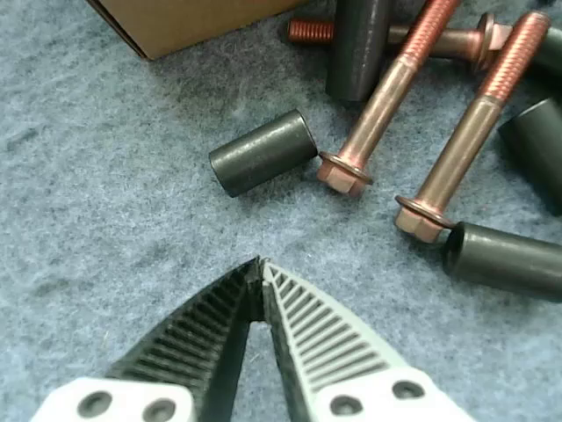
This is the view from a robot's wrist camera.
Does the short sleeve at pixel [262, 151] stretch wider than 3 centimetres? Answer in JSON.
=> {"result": false}
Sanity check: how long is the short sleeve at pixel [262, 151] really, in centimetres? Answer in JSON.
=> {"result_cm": 3.4}
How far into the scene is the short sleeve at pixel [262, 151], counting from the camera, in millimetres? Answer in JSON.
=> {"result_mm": 130}
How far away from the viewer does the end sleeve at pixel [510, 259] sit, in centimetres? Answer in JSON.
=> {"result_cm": 11.7}
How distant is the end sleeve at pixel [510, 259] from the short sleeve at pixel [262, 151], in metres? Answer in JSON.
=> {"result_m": 0.082}
